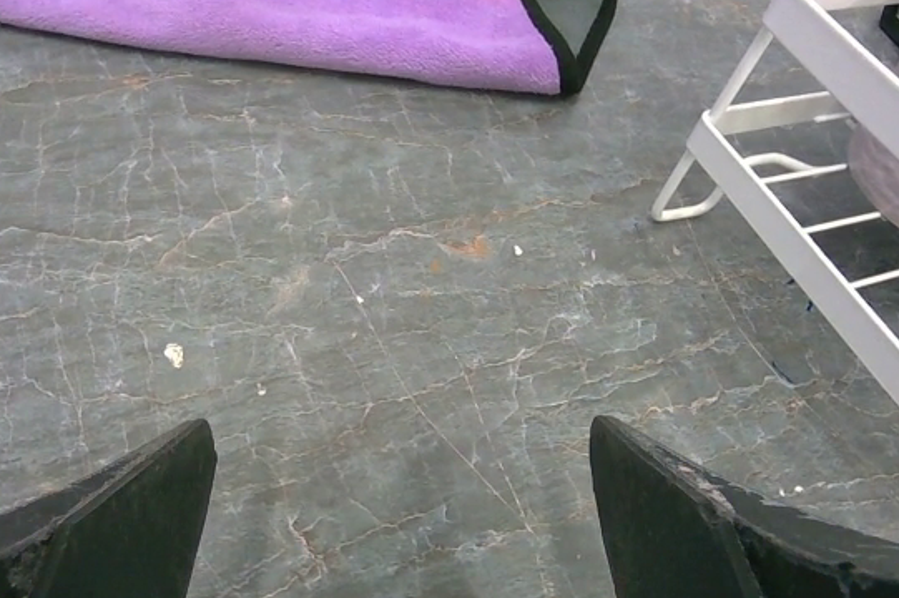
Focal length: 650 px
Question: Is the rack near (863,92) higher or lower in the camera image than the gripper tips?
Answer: Higher

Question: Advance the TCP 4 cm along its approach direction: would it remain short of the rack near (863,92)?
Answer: Yep

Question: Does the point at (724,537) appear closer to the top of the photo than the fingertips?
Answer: Nope

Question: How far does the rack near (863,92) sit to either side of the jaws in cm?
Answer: 13.2 cm to the right

